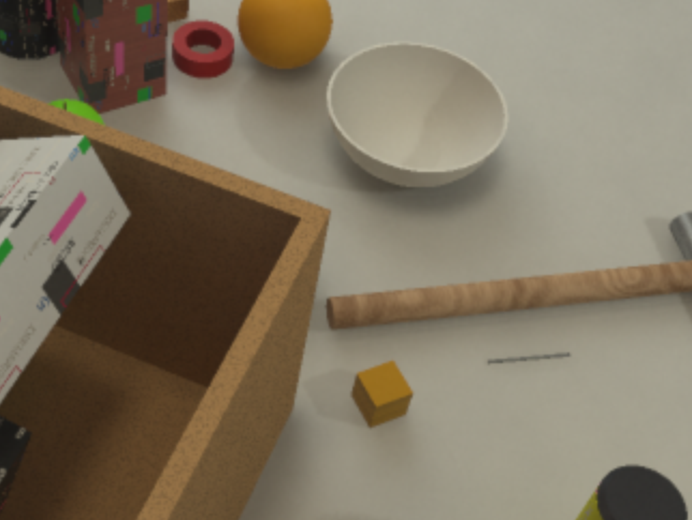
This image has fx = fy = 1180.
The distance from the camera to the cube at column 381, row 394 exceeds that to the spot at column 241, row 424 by 7.0 inches.
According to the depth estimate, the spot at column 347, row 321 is 34.7 inches from the camera.
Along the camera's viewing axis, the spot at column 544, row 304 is 36.3 inches out.
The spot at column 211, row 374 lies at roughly 32.7 inches from the camera.
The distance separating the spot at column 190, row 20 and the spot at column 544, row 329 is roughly 17.3 inches.
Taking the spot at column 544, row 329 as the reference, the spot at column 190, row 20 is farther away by 6.6 inches.
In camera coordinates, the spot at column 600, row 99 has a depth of 43.2 inches.
